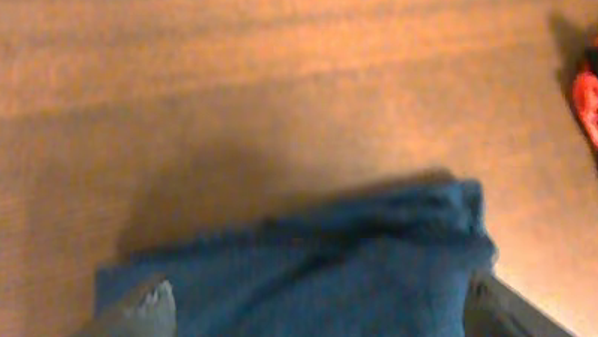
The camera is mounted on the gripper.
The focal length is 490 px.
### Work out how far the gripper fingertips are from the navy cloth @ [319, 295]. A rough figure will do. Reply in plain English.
The distance from the fingertips to the navy cloth @ [319, 295] is 19 centimeters.

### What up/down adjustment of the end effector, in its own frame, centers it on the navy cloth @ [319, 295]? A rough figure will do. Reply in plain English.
The up/down offset of the navy cloth @ [319, 295] from the tool axis, in the gripper frame, is 14 centimeters down.

